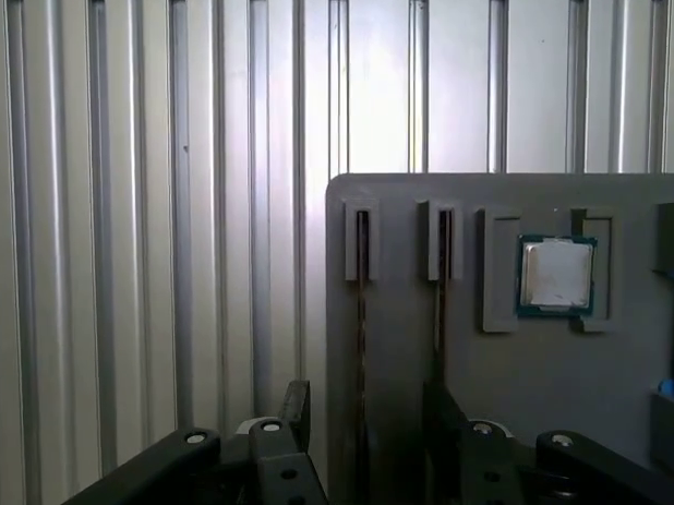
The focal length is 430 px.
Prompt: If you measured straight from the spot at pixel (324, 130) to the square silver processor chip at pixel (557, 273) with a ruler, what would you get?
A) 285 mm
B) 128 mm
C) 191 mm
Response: B

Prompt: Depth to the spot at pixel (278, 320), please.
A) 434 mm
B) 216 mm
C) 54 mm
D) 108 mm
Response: B

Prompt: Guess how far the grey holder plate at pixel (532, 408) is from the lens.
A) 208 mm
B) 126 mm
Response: A

